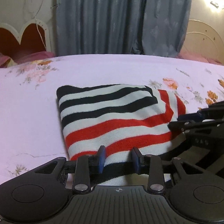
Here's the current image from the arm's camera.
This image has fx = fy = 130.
Depth difference? the spot at 142,23 vs. the spot at 9,132. Reply in plain English.
Answer: Just about 40.0 inches.
Depth difference? the bed at 24,112 vs. the knit garment at 112,117. Reply in plain English.
Answer: Just about 1.9 inches.
Depth difference? the spot at 38,52 vs. the spot at 75,114. Reply in plain English.
Answer: Just about 41.0 inches.
How far is the spot at 207,99 from me, looking through this camera? Reply in plain English.
Answer: The camera is 13.0 inches from the spot at 207,99.
